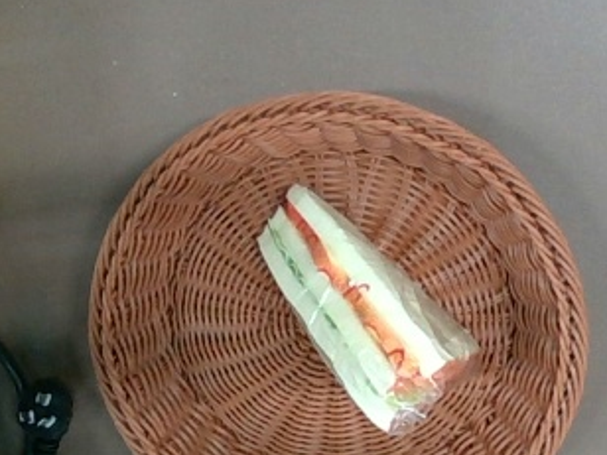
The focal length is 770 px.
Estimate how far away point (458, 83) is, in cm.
46.3
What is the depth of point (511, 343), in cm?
47.7
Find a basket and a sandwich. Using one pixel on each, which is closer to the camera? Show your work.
Basket: pixel (176, 406), depth ≈ 48.5 cm
Sandwich: pixel (359, 310), depth ≈ 42.8 cm
Comparison: 42.8 < 48.5
Closer: sandwich
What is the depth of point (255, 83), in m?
0.476
